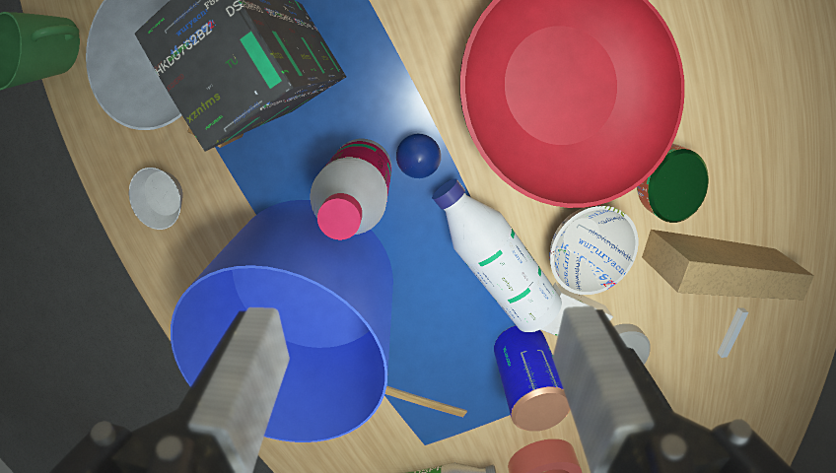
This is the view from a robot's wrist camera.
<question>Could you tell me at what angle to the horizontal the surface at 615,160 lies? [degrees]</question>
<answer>42°</answer>
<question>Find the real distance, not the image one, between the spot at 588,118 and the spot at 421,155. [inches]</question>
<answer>7.0 inches</answer>
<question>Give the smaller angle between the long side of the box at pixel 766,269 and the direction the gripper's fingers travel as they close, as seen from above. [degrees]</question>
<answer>7°</answer>
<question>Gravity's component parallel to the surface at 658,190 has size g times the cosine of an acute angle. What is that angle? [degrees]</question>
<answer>88°</answer>
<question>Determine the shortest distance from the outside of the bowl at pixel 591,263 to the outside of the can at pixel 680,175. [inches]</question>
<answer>1.3 inches</answer>
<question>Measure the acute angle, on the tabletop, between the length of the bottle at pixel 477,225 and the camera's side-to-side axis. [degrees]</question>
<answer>52°</answer>
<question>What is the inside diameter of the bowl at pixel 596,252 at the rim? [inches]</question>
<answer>3.7 inches</answer>
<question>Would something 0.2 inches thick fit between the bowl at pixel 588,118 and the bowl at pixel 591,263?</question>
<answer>yes</answer>
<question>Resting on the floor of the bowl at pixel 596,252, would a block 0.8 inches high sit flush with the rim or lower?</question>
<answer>yes</answer>
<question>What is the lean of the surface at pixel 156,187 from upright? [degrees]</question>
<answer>90°</answer>
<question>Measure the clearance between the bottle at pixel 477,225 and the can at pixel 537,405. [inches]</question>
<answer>0.7 inches</answer>
